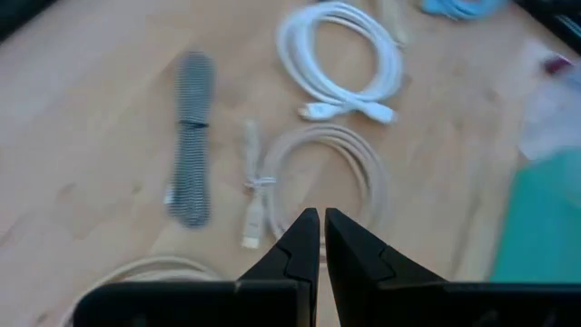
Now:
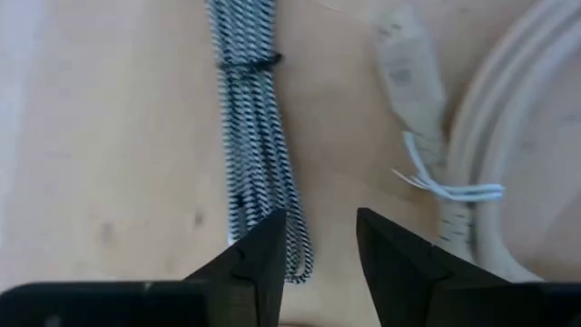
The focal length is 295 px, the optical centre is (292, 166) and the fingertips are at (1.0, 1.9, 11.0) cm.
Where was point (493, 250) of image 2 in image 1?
[271, 208]
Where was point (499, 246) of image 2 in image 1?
[272, 206]
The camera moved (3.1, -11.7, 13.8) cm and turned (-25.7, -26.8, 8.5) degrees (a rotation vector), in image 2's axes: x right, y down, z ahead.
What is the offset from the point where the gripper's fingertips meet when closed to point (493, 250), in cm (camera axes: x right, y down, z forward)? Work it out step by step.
Match in image 1: (271, 208)
Lens distortion: small
With the camera's turn undone = (271, 208) rotated by (25.7, 26.8, -8.5) degrees = (416, 59)
Parallax in y = 59 - 250 = -191 px
Pixels from centre = 59 - 166 = -107 px
Depth = (focal length * move down - pixels from centre * move ahead) / parallax = (295 * (-11.7) - (-107) * 13.8) / (-191) = (-3451.5 - (-1476.6)) / (-191) = -1974.9 / (-191) = 10.3 cm
Right of the camera = (x - centre x) * depth / focal length = (493 - 292) * 10.3 / 295 = 7.0 cm
Down from the camera = (y - centre y) * depth / focal length = (250 - 166) * 10.3 / 295 = 2.9 cm
Offset = (right, down, depth) - fingertips = (7.0, 2.9, 10.3) - (1.0, 1.9, 11.0) = (6.0, 1.0, -0.7) cm
Would closing now pinch that exact spot? no
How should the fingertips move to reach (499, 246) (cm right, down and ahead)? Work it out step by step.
Match in image 1: (272, 206)
Lens distortion: small
With the camera's turn undone = (272, 206) rotated by (25.7, 26.8, -8.5) degrees = (417, 57)
Parallax in y = 57 - 246 = -189 px
Pixels from centre = 57 - 166 = -109 px
Depth = (focal length * move down - pixels from centre * move ahead) / parallax = (295 * (-11.7) - (-109) * 13.8) / (-189) = (-3451.5 - (-1504.2)) / (-189) = -1947.3 / (-189) = 10.3 cm
Right of the camera = (x - centre x) * depth / focal length = (499 - 292) * 10.3 / 295 = 7.2 cm
Down from the camera = (y - centre y) * depth / focal length = (246 - 166) * 10.3 / 295 = 2.8 cm
Offset = (right, down, depth) - fingertips = (7.2, 2.8, 10.3) - (1.0, 1.9, 11.0) = (6.2, 0.9, -0.7) cm
Would closing now pinch that exact spot? no
